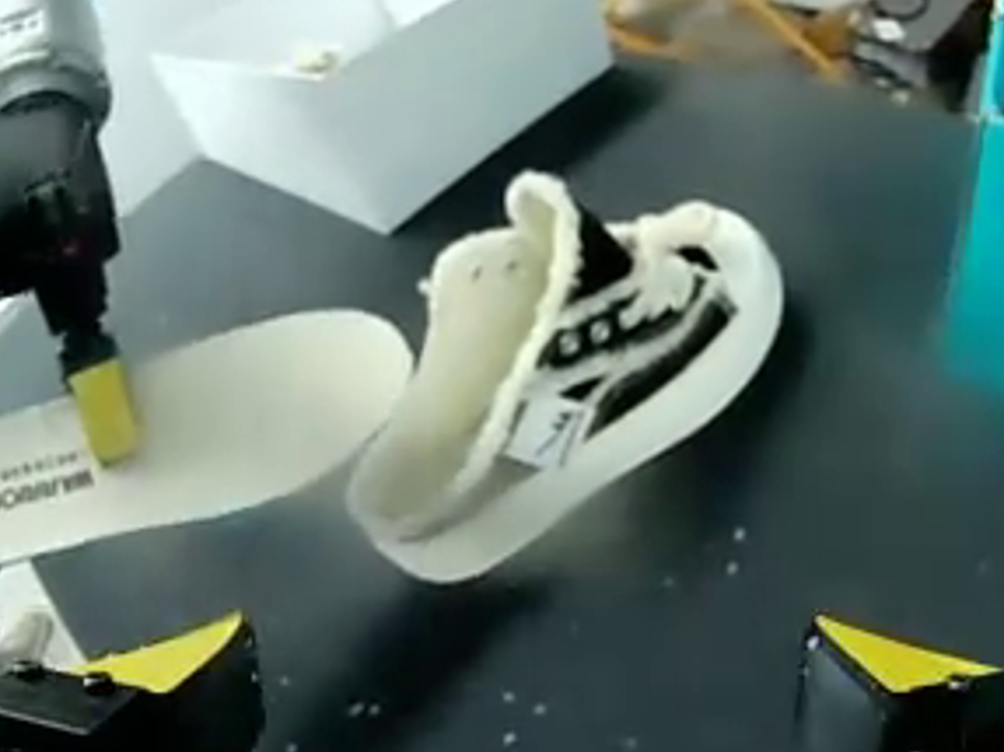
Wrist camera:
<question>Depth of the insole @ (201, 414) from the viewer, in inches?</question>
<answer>11.3 in</answer>
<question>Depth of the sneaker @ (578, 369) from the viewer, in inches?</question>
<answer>12.7 in</answer>
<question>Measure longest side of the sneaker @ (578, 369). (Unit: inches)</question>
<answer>9.3 in</answer>
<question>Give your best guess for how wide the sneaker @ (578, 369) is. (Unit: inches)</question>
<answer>5.5 in</answer>
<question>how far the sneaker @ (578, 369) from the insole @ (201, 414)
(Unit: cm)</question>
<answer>16.4 cm</answer>
